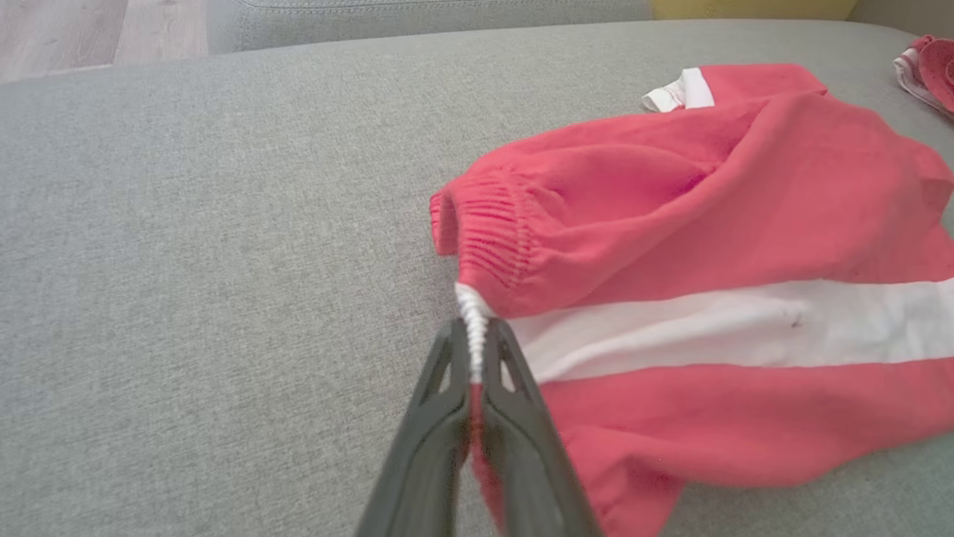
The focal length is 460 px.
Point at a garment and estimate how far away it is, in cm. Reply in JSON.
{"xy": [719, 216], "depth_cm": 16.8}
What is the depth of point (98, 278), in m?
0.19
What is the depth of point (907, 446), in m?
0.18
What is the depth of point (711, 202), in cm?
16.0
